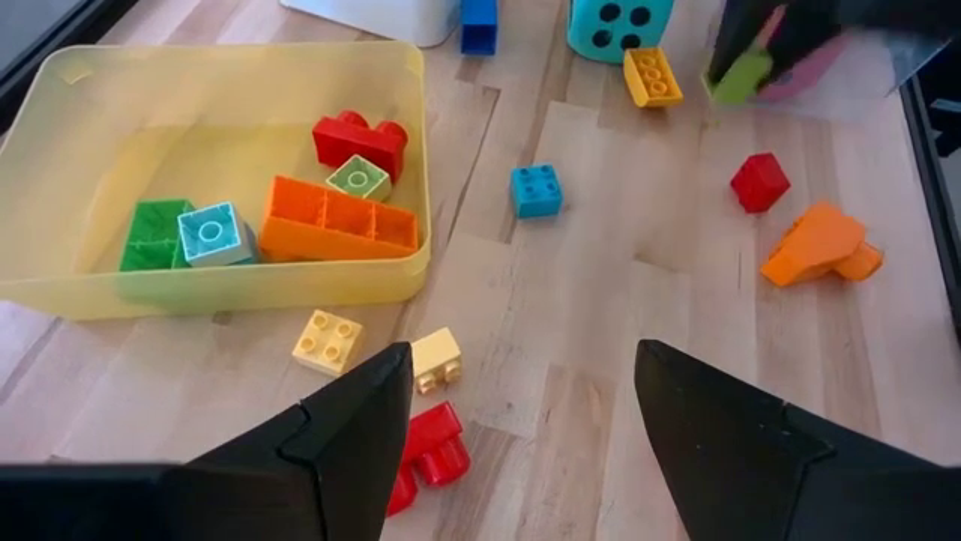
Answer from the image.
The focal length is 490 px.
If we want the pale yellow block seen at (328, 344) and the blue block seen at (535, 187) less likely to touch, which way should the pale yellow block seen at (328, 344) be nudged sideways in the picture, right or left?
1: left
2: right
1: left
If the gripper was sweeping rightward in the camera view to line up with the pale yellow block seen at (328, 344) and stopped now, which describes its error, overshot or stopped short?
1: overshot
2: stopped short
1: overshot
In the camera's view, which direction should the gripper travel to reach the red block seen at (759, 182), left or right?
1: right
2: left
1: right
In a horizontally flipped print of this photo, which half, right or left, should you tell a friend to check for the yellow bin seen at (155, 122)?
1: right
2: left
1: right
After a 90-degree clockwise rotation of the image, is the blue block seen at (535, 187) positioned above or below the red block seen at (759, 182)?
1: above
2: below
1: above
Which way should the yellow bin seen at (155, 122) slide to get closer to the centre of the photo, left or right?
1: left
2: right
2: right
